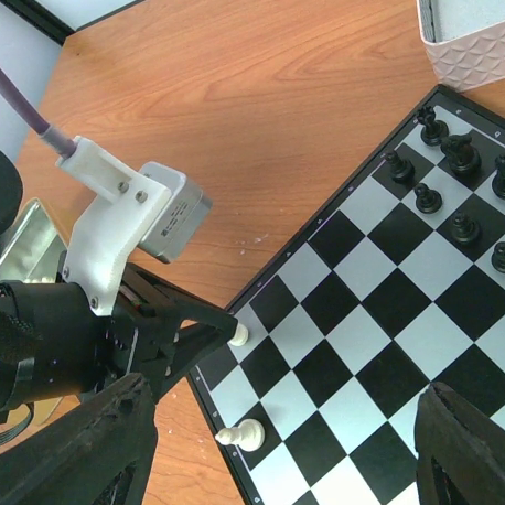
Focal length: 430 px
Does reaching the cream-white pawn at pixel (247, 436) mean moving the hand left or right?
Left
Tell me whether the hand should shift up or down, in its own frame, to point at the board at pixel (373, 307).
Down
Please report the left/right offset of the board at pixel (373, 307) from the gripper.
Right by 5 centimeters
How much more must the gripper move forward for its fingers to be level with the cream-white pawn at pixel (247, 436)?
12 centimeters
